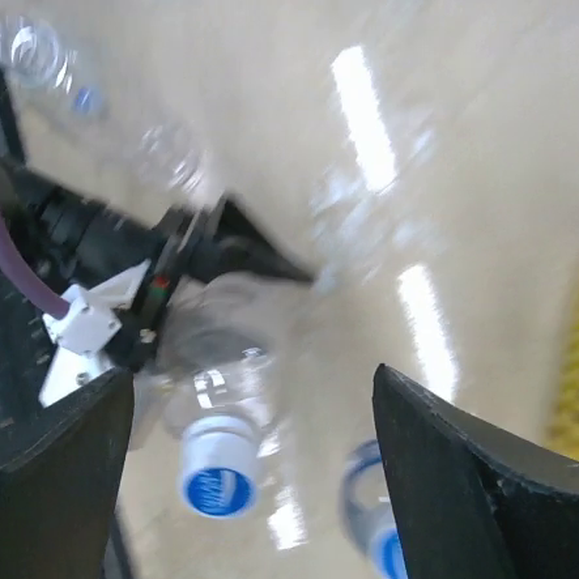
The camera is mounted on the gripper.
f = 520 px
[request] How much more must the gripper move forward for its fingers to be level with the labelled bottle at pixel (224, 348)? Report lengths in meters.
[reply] ~0.050 meters
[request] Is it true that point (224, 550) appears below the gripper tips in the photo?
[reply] yes
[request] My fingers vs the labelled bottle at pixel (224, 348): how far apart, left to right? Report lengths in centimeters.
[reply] 1.3 centimeters to the left
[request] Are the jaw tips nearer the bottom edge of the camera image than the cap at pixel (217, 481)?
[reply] no
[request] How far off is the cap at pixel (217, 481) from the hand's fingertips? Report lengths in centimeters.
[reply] ~5.7 centimeters
